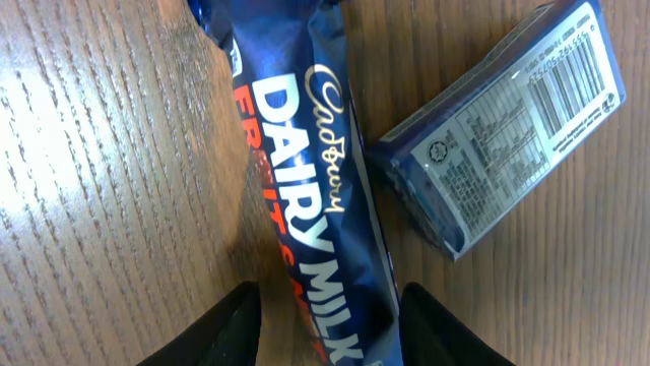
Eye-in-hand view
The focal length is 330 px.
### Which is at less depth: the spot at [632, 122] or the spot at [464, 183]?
The spot at [464, 183]

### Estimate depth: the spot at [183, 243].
3.7 inches

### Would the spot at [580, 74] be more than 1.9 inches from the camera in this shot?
Yes

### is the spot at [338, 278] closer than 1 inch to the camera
No

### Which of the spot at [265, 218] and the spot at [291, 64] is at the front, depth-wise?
The spot at [291, 64]

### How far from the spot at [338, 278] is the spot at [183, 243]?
1.8 inches

